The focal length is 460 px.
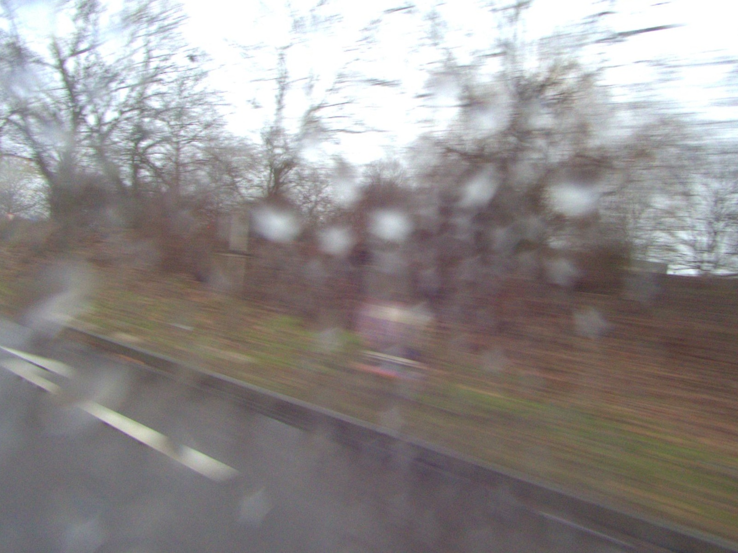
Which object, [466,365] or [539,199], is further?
[539,199]

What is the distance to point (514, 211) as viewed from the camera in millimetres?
10362

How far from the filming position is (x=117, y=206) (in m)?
25.5

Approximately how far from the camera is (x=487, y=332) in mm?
8072

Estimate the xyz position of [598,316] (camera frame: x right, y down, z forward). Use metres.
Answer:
(4.24, 0.71, 8.16)

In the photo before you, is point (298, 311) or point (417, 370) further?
point (298, 311)

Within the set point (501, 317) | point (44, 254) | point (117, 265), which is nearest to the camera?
point (501, 317)

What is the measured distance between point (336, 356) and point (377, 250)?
5.34 m

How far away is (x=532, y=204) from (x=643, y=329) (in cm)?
346

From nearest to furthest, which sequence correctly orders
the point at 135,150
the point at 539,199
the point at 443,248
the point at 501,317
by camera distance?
the point at 501,317
the point at 539,199
the point at 443,248
the point at 135,150

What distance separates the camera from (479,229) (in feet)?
34.7

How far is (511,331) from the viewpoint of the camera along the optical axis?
814 centimetres

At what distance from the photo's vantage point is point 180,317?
10.1m

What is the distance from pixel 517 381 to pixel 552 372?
72 centimetres

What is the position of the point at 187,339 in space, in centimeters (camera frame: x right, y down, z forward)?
(-307, 104, 790)

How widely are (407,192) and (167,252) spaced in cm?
783

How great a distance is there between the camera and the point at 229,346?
24.5 feet

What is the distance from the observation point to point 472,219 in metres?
10.5

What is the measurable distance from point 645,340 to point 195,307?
9407mm

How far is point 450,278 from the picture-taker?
1008 centimetres

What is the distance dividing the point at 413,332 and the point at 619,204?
577 cm

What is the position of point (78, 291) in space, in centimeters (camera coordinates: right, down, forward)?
(-805, 42, 1309)
